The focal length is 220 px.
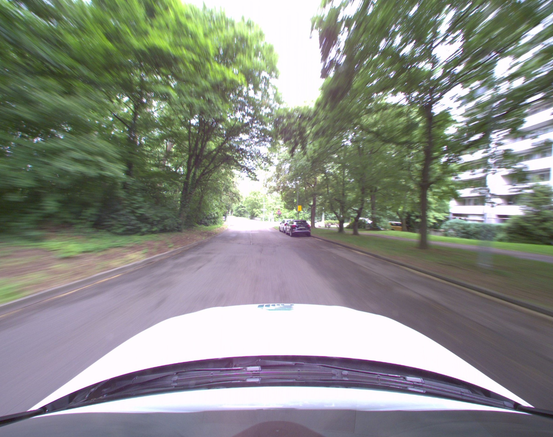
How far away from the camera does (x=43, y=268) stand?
527 centimetres

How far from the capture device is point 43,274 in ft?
16.0

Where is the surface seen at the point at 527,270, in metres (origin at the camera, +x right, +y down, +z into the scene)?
(7.09, 1.45, 6.48)

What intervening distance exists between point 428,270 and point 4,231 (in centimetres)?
1284

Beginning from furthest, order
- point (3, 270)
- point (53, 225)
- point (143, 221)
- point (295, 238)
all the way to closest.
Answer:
point (295, 238), point (143, 221), point (53, 225), point (3, 270)

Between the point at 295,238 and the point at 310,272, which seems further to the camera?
the point at 295,238

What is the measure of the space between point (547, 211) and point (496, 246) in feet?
30.9

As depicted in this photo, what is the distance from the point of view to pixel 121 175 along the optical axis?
26.4 ft

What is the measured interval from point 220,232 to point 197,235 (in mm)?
6989

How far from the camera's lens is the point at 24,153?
22.1ft

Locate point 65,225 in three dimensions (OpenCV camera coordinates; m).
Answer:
(-7.39, 0.26, 7.71)

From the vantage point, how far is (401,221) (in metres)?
35.7

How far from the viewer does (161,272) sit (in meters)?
6.58

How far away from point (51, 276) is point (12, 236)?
133 inches

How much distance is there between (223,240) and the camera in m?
16.9

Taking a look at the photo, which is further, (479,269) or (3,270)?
(479,269)

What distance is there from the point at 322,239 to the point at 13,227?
51.0 ft

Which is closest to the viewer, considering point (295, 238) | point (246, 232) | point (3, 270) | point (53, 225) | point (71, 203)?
point (3, 270)

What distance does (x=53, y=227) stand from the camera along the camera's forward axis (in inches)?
290

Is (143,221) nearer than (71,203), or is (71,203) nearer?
(71,203)

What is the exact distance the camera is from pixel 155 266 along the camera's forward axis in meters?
7.45

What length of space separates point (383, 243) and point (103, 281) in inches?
535

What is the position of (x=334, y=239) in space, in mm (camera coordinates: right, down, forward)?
(3969, 1463, 15664)
